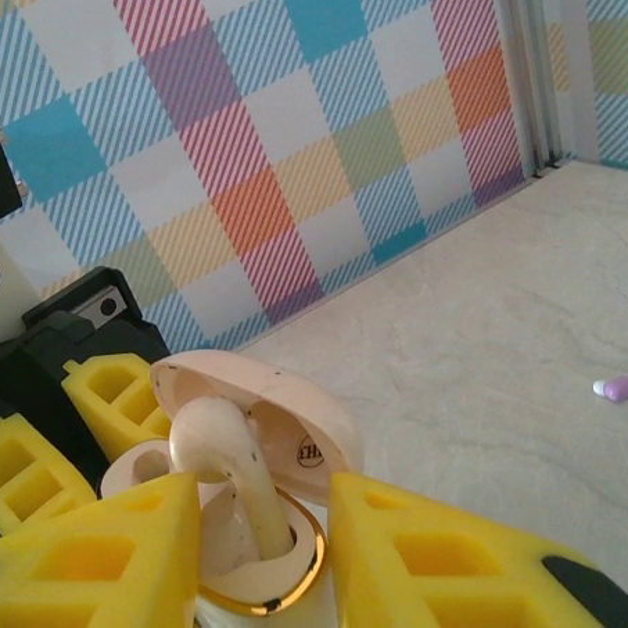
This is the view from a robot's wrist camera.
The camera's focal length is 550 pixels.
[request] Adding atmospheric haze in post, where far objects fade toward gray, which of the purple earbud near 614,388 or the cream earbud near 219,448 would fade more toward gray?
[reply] the purple earbud
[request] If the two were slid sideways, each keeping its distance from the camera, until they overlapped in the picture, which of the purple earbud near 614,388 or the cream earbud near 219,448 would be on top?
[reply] the cream earbud
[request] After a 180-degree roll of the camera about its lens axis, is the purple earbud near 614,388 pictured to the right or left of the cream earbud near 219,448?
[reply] left
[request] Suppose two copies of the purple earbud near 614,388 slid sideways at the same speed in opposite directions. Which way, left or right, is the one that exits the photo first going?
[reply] right
